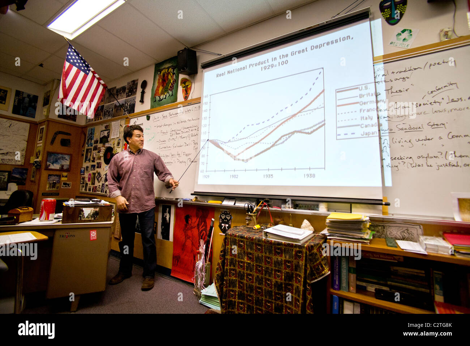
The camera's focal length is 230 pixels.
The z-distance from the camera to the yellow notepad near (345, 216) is 1.680 metres.
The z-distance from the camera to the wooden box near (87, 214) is 2.190 metres.
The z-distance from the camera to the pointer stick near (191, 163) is 2.867 metres.
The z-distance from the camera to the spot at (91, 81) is 3.074 metres.
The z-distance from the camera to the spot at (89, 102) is 3.030 metres.
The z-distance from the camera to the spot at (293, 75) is 2.213 metres.
